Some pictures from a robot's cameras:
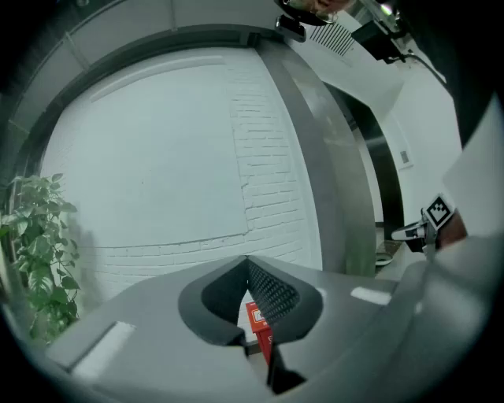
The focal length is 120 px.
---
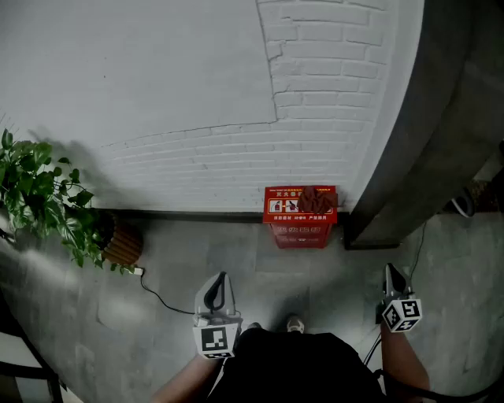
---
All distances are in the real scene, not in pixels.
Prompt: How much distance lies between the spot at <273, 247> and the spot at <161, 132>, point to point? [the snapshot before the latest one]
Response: 36.7 in

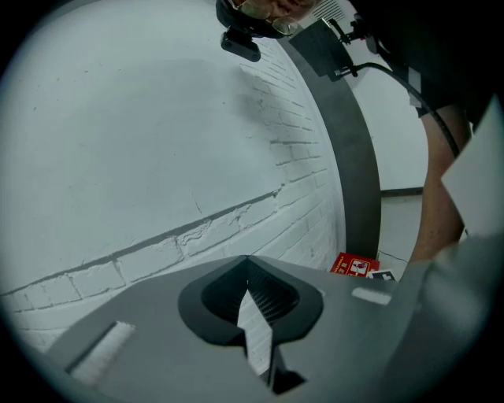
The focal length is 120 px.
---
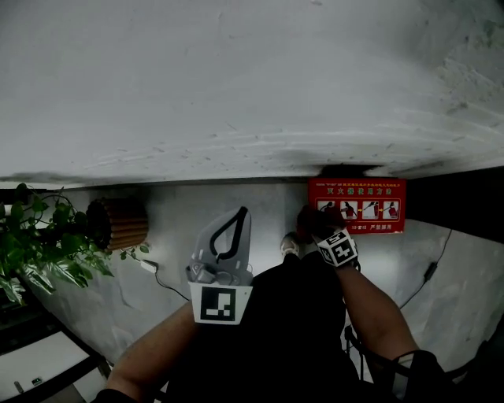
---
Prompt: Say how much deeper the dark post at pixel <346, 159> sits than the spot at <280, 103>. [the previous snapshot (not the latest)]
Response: 6.5 in

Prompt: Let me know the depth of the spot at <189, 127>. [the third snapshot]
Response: 7.1 in

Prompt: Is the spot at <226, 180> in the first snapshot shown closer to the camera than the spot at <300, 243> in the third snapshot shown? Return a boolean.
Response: False

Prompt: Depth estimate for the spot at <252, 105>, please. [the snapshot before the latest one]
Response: 10.5 in

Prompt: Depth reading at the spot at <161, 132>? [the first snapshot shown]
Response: 21.7 in

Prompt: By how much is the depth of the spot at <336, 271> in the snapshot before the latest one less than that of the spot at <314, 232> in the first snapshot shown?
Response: 12.7 in

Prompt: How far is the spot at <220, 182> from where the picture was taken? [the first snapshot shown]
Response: 23.4 in

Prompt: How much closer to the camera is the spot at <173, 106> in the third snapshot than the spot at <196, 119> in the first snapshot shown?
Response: 17.7 in

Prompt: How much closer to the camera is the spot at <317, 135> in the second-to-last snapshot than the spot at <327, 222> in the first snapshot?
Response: 5.5 in

